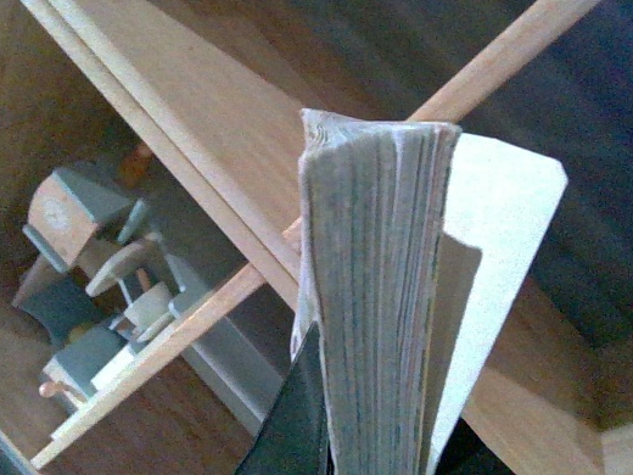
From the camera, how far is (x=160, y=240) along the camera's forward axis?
0.54 metres

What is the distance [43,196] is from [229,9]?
290 mm

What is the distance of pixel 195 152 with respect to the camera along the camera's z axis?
12.59 inches

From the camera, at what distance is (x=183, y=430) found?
892mm

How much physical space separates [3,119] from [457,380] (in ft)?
2.09

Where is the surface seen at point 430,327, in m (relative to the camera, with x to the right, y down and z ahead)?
(0.016, 0.012, 0.067)

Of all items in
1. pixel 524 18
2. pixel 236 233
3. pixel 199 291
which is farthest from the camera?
pixel 199 291

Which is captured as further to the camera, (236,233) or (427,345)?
(236,233)

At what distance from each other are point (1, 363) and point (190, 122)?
25.67 inches

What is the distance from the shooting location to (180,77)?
1.118 ft

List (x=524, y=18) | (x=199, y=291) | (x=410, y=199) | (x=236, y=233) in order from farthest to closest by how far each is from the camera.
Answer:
1. (x=199, y=291)
2. (x=236, y=233)
3. (x=524, y=18)
4. (x=410, y=199)

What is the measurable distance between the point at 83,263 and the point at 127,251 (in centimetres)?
6.6

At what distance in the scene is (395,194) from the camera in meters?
0.06

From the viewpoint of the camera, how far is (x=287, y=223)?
0.33m

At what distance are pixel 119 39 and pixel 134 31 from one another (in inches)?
0.76

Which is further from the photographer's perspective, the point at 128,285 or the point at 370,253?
the point at 128,285

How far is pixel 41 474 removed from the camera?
0.73 m

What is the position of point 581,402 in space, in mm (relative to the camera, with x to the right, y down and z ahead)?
(267, 167, 493)

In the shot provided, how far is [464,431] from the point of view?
0.231ft

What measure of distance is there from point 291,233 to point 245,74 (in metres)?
0.17

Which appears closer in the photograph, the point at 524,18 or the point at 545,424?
the point at 524,18

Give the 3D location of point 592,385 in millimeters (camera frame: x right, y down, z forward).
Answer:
(308, 165, 546)

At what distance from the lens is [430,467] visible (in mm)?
64
